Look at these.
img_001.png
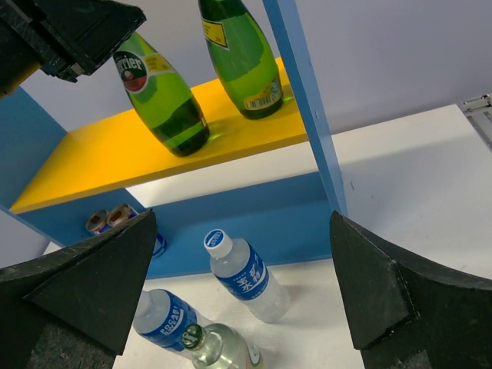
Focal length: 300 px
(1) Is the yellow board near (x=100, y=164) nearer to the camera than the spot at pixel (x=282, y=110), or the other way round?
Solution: the spot at pixel (x=282, y=110)
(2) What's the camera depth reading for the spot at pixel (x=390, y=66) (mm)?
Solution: 590mm
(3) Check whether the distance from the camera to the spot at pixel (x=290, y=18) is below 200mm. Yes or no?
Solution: no
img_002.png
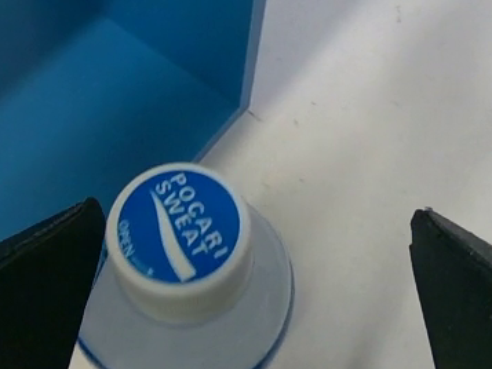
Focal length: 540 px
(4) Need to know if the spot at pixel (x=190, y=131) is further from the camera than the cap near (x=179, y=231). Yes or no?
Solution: yes
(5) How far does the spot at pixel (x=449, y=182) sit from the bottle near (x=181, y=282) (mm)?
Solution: 290mm
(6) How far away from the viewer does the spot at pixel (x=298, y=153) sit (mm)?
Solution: 352mm
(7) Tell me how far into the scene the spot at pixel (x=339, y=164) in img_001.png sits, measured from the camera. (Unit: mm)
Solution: 648mm
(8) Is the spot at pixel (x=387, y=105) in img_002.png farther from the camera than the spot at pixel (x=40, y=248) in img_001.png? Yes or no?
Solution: no
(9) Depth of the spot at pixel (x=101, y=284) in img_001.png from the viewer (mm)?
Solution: 98mm
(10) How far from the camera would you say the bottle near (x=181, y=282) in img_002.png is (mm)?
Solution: 106mm
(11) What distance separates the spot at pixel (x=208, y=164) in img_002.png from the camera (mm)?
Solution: 343mm
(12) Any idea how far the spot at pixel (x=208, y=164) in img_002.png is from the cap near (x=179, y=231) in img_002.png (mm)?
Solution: 235mm
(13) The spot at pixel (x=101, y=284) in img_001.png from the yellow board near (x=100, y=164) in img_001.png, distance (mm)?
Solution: 406mm
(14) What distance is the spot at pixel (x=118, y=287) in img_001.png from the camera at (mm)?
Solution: 109mm
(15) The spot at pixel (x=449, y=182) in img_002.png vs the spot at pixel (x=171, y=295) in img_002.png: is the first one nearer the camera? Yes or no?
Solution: no
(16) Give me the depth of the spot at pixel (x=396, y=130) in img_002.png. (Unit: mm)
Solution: 366mm
